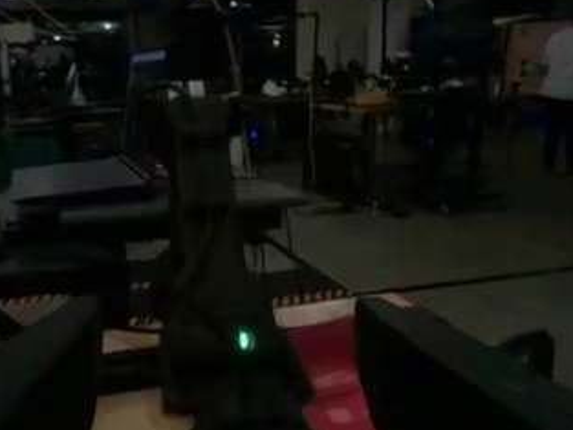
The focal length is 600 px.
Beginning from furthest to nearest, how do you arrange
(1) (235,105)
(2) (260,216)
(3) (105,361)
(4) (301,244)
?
(4) (301,244) → (2) (260,216) → (3) (105,361) → (1) (235,105)

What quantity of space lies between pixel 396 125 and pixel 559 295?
2.181 meters

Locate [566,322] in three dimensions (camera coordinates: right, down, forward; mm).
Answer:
(1251, 494, 2969)

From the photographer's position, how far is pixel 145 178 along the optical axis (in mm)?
1097

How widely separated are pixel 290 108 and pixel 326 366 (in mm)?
4819

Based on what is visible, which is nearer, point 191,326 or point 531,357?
point 191,326

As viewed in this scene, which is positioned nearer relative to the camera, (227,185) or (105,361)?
(227,185)

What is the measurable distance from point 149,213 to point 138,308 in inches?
7.07

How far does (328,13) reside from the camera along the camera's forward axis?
553.5 centimetres

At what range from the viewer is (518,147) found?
5.499m

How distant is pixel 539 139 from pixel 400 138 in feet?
4.132

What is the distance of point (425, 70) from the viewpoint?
498.7 cm

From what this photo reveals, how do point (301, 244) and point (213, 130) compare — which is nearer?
point (213, 130)

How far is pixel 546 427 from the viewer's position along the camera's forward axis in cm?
6.7

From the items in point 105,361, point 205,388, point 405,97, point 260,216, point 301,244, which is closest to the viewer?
point 205,388

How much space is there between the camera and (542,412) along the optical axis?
0.231 ft

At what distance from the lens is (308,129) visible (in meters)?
5.385

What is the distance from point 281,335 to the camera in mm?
357

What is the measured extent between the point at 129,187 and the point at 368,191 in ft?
13.424

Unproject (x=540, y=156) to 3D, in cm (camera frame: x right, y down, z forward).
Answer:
(210.9, -49.5, 548.9)

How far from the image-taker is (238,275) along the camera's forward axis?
372 mm

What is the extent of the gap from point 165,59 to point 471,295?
2.575 metres

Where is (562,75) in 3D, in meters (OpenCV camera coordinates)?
(2.152, -1.105, 5.178)
